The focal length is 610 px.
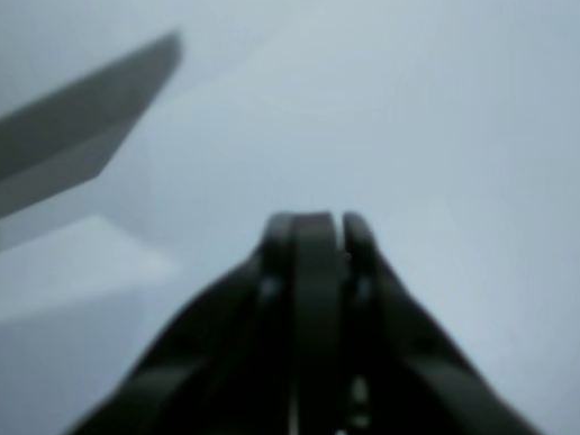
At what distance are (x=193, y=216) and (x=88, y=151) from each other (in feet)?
0.419

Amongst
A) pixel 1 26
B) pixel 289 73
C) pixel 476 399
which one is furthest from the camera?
pixel 1 26

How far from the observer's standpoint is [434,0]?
0.321 m

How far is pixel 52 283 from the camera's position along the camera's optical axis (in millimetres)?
427

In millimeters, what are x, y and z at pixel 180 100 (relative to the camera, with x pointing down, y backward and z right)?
(-76, -417, -72)

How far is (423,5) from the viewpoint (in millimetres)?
325

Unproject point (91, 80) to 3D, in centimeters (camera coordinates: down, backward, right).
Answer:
(-10.2, -48.1, -14.9)

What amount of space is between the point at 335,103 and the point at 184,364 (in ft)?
0.904

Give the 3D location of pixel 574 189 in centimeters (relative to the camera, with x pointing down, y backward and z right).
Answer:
(-1.1, -24.9, 11.7)

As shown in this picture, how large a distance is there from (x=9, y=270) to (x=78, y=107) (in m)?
0.133

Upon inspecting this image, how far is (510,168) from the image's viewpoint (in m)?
0.268

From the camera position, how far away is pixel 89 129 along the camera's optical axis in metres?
0.462

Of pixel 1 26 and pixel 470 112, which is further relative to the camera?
pixel 1 26

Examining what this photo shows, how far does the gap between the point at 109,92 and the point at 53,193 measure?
0.085 metres

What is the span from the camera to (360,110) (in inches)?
12.94

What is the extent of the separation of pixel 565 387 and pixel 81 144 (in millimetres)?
369

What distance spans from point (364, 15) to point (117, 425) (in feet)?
1.033

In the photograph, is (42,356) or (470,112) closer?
(470,112)

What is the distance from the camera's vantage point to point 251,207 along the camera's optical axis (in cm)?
35.2

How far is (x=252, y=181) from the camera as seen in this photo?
357 mm

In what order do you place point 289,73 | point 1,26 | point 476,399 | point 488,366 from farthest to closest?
point 1,26 > point 289,73 > point 488,366 > point 476,399

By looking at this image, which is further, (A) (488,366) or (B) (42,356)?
(B) (42,356)

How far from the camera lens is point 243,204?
35.6cm
